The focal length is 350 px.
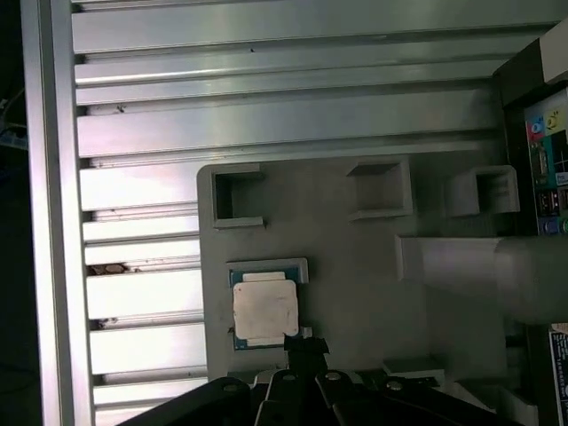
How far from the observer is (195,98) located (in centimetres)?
26.4

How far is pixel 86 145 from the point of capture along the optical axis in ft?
0.852

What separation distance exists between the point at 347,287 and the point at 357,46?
0.597ft

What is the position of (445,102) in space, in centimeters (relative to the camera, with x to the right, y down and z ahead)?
(12.5, -8.8, 26.7)

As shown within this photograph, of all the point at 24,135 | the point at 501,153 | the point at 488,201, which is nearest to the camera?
the point at 488,201

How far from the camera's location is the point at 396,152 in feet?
0.873

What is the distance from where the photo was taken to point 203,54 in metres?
0.266

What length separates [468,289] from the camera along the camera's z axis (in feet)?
0.522

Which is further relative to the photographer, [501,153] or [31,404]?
[31,404]

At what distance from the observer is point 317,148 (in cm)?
26.5

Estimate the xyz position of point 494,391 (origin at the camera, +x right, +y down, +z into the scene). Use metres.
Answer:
(0.148, 0.121, 0.243)

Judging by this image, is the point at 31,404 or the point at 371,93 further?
the point at 31,404

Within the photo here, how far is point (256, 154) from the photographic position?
26.4cm

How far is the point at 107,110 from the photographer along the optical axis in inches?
10.38

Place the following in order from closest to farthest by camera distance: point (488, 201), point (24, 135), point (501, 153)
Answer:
point (488, 201), point (501, 153), point (24, 135)

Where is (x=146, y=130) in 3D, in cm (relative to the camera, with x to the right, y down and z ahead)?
(-10.1, -6.6, 26.1)

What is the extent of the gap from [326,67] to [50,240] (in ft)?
0.794

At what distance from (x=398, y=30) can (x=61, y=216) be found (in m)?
0.290

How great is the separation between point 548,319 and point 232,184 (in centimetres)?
19.5

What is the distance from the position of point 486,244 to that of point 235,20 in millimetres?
236

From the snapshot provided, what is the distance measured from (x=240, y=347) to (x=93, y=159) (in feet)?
0.574

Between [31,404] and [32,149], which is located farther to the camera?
[31,404]

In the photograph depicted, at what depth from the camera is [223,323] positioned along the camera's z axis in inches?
9.79
